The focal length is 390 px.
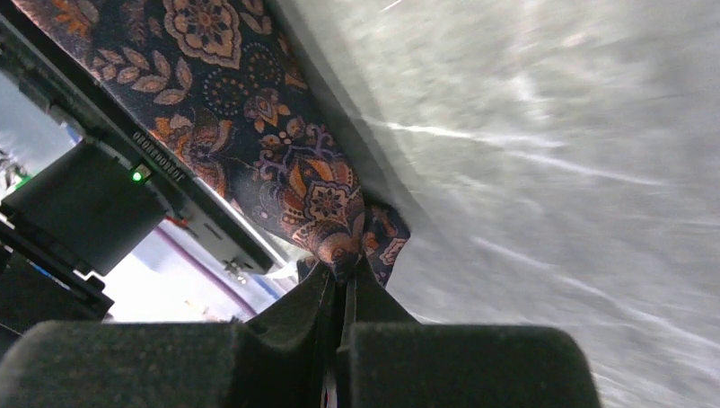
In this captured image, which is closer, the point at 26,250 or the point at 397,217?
the point at 397,217

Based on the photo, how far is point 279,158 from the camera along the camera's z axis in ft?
0.377

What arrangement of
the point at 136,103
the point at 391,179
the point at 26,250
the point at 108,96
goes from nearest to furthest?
the point at 136,103, the point at 391,179, the point at 26,250, the point at 108,96

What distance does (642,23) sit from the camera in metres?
0.065

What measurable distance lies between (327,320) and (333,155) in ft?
0.188

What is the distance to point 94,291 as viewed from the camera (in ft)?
0.676

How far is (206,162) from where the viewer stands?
4.34 inches

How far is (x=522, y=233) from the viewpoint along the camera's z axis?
0.119m

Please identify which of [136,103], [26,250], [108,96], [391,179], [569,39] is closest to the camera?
[569,39]

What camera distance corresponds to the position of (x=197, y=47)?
10.2 cm

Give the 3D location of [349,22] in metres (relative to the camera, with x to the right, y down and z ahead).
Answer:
(-0.003, -0.045, 0.096)

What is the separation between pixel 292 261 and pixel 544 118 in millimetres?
192

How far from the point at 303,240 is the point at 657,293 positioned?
0.103 m

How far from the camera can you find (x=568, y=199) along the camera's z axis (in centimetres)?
10.1

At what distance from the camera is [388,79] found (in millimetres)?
103

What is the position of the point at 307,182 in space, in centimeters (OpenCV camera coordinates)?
(-1.6, -0.6, 11.9)

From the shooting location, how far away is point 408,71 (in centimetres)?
9.7

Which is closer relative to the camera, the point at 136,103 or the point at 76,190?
the point at 136,103

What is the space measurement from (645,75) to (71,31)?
0.123 meters

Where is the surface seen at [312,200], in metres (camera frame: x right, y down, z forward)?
(-0.014, -0.001, 0.120)

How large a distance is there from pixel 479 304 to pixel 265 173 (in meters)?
0.107

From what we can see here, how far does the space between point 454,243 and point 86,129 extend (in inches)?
8.71
